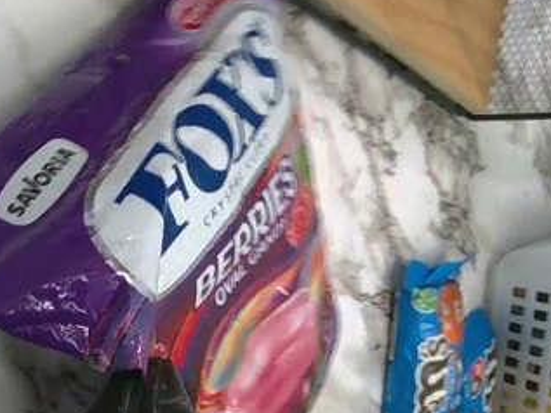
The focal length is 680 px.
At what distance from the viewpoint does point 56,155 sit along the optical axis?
0.470 feet

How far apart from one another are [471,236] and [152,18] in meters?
0.271

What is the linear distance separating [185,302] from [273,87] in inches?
2.75

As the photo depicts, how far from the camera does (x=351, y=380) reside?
30.7 cm

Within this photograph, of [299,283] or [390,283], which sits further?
[390,283]

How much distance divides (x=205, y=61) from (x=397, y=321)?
192 millimetres

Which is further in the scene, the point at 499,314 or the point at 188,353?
the point at 499,314

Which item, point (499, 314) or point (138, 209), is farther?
point (499, 314)

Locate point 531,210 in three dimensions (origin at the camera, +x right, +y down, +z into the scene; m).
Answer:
(0.166, 0.005, 0.478)

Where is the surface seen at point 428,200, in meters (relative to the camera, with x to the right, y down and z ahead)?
(0.074, -0.002, 0.350)

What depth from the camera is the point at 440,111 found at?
1.157ft

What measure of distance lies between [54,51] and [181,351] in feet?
0.269

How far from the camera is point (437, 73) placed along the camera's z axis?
1.017 feet

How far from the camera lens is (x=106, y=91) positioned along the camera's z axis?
157 millimetres

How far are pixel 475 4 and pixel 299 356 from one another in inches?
7.96

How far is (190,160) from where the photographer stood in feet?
0.517

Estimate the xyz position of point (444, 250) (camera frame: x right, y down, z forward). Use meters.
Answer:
(0.087, 0.024, 0.372)

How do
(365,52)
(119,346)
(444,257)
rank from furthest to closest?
(444,257), (365,52), (119,346)

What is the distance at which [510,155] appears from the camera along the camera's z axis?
17.09 inches

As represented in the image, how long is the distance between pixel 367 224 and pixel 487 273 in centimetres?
15.3

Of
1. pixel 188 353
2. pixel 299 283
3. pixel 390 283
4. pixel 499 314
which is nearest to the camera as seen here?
pixel 188 353

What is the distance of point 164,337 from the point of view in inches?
5.76

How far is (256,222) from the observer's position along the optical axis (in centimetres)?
18.3
